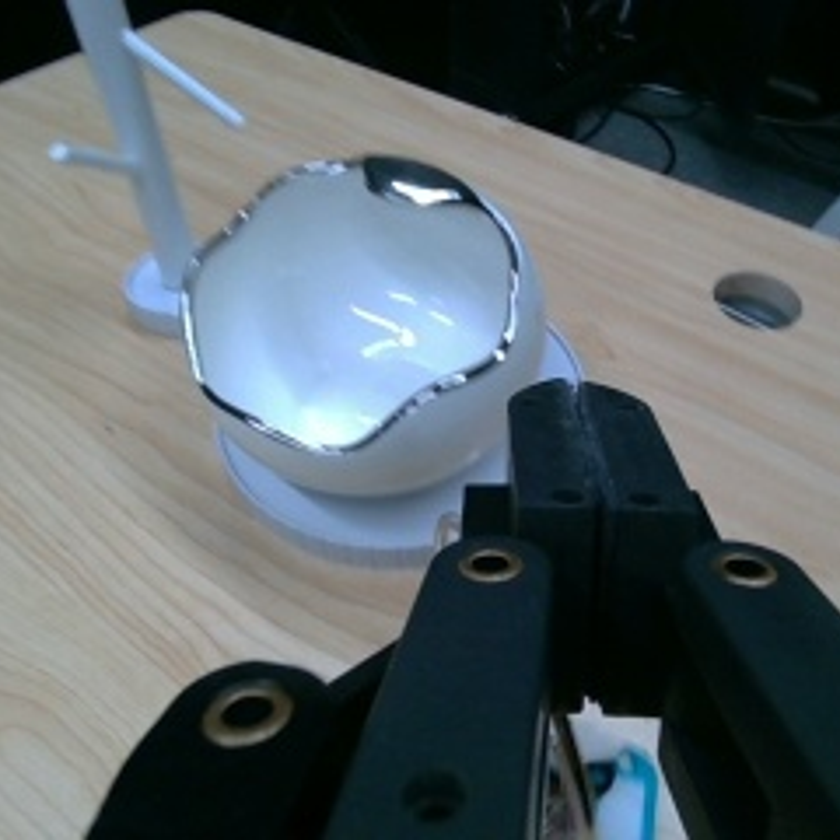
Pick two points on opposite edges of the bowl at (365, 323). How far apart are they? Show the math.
Actual size ~ 13.3 cm
Edges: (183, 327), (544, 327)
Size in pixels = 544 - 183 = 361 px
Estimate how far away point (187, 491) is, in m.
0.32
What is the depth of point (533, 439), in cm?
10.0
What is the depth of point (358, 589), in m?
0.30
